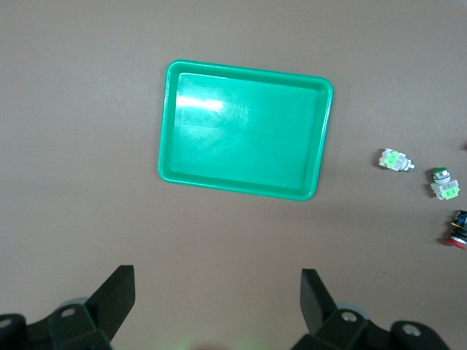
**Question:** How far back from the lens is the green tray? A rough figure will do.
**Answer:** approx. 60 cm

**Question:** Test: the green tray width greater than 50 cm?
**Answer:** no

